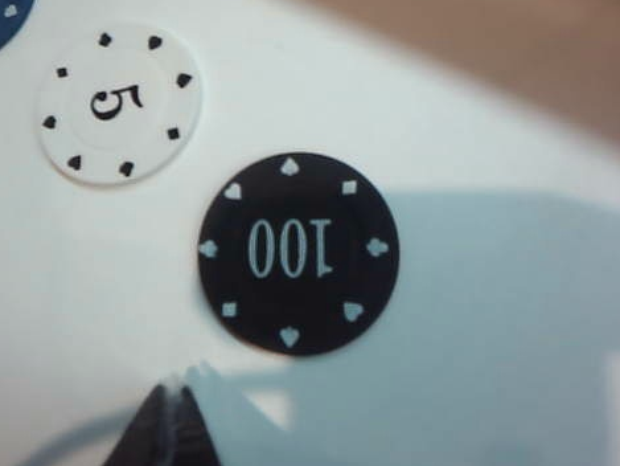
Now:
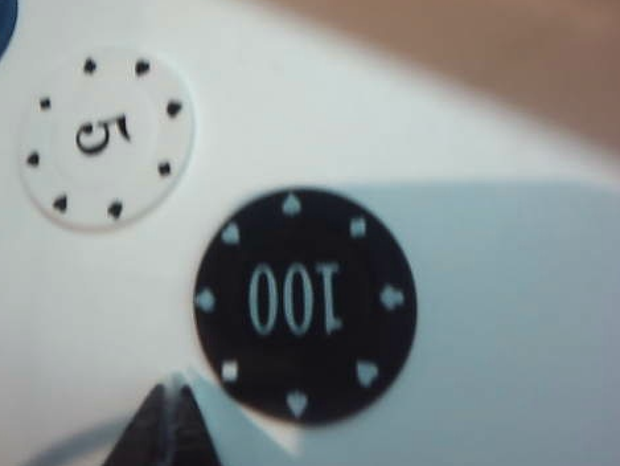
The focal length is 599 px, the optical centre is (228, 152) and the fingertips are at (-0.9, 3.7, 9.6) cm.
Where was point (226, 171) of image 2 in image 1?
[231, 136]
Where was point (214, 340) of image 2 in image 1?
[216, 283]
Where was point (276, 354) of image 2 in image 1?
[272, 295]
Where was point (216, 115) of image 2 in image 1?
[223, 88]
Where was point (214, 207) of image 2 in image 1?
[219, 169]
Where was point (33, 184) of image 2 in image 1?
[49, 145]
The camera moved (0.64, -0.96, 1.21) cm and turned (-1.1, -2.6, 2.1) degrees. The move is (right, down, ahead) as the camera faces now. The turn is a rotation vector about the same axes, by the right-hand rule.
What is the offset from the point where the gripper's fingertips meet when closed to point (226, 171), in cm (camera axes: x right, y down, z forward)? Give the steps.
In image 1: (231, 136)
Lens distortion: small
With the camera's turn undone = (231, 136) rotated by (1.1, 2.6, -2.1) degrees = (257, 124)
Shift in y = 124 - 171 = -47 px
Pixels from centre = 124 - 152 = -28 px
Depth = (focal length * move down - pixels from centre * move ahead) / shift = (599 * (-0.96) - (-28) * 1.21) / (-47) = (-575.04 - (-33.88)) / (-47) = -541.16 / (-47) = 11.5 cm
Right of the camera = (x - centre x) * depth / focal length = (226 - 228) * 11.5 / 599 = 0.0 cm
Down from the camera = (y - centre y) * depth / focal length = (171 - 152) * 11.5 / 599 = 0.4 cm
From the fingertips = (right, down, depth) - fingertips = (0.0, 0.4, 11.5) - (-0.9, 3.7, 9.6) = (0.9, -3.3, 1.9) cm
Between the fingers? no
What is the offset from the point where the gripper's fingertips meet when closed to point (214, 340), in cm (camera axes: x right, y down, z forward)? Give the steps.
In image 1: (216, 283)
Lens distortion: small
With the camera's turn undone = (216, 283) rotated by (1.1, 2.6, -2.1) degrees = (248, 271)
Shift in y = 271 - 340 = -69 px
Pixels from centre = 271 - 152 = 119 px
Depth = (focal length * move down - pixels from centre * move ahead) / shift = (599 * (-0.96) - 119 * 1.21) / (-69) = (-575.04 - 143.99) / (-69) = -719.03 / (-69) = 10.4 cm
Right of the camera = (x - centre x) * depth / focal length = (214 - 228) * 10.4 / 599 = -0.2 cm
Down from the camera = (y - centre y) * depth / focal length = (340 - 152) * 10.4 / 599 = 3.3 cm
From the fingertips = (right, down, depth) - fingertips = (-0.2, 3.3, 10.4) - (-0.9, 3.7, 9.6) = (0.7, -0.4, 0.8) cm
Between the fingers? maybe
